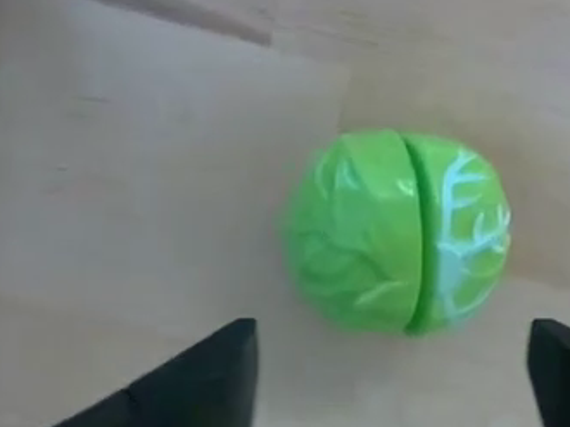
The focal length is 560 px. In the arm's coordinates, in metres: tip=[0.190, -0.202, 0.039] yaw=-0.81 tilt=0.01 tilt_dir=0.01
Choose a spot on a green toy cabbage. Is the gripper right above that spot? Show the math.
Green toy cabbage: at (399, 232)
Where the gripper would land: (399, 310)
Error right in the picture ≈ 0.000 m
Error up in the picture ≈ 0.018 m
Picture right, in the arm's axes = (cos(yaw), sin(yaw)) = (cos(-0.81), sin(-0.81)) = (0.689, -0.724)
Picture up, in the arm's axes = (-sin(yaw), cos(yaw)) = (0.724, 0.689)
Move = error right * picture right + error up * picture up = 0.000 * (0.689, -0.724) + 0.018 * (0.724, 0.689) = (0.013, 0.012) m
New position = tip + move = (0.190, -0.202) + (0.013, 0.012) = (0.203, -0.190) m
Distance to move = sqrt(0.013^2 + 0.012^2) = 0.018 m
Lined up (within 0.02 m)? 0.018 < 0.02, so yes
